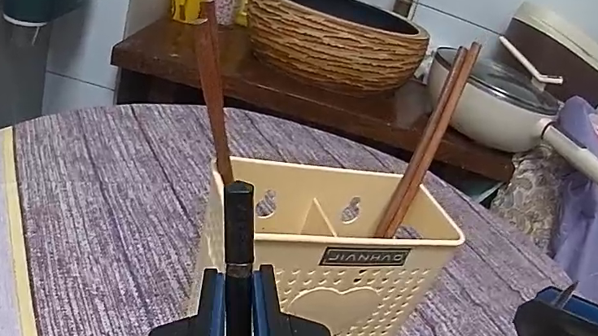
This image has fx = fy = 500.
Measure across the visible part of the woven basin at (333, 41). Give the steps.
Actual span ≈ 33.6 cm
Opposite edges: (248, 16), (417, 67)
Apparent span = √((417 - 248)² + (67 - 16)²) = 177 px
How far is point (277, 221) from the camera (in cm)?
30.6
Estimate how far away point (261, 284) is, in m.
0.11
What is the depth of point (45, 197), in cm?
44.0
